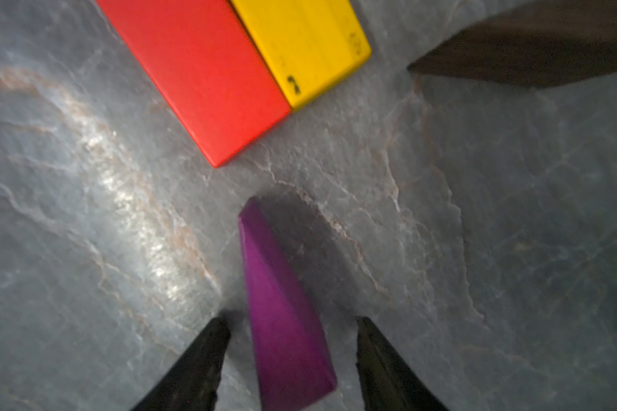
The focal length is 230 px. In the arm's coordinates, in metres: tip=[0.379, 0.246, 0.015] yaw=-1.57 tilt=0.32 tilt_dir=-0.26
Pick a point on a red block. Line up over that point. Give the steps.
Red block: pixel (188, 40)
Going straight down, the gripper lands at: (287, 327)
Error right in the picture ≈ -0.030 m
Error up in the picture ≈ 0.096 m
Picture right, in the arm's axes = (cos(yaw), sin(yaw)) = (cos(-1.57), sin(-1.57)) = (0.001, -1.000)
Picture up, in the arm's axes = (-sin(yaw), cos(yaw)) = (1.000, 0.001)
Move = error right × picture right + error up × picture up = -0.030 × (0.001, -1.000) + 0.096 × (1.000, 0.001) = (0.096, 0.030) m
Goal = tip + move = (0.379, 0.246) + (0.096, 0.030) = (0.475, 0.276) m
Distance to move = √(0.096² + 0.030²) = 0.101 m
Lined up to begin with (within 0.02 m)? 0.101 ≥ 0.02, so no
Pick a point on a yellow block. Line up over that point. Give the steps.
Yellow block: pixel (307, 35)
Going straight down, the gripper lands at: (287, 327)
Error right in the picture ≈ 0.004 m
Error up in the picture ≈ 0.099 m
Picture right, in the arm's axes = (cos(yaw), sin(yaw)) = (cos(-1.57), sin(-1.57)) = (0.001, -1.000)
Picture up, in the arm's axes = (-sin(yaw), cos(yaw)) = (1.000, 0.001)
Move = error right × picture right + error up × picture up = 0.004 × (0.001, -1.000) + 0.099 × (1.000, 0.001) = (0.099, -0.004) m
Goal = tip + move = (0.379, 0.246) + (0.099, -0.004) = (0.478, 0.242) m
Distance to move = √(0.099² + (-0.004)²) = 0.099 m
Lined up to begin with (within 0.02 m)? 0.099 ≥ 0.02, so no
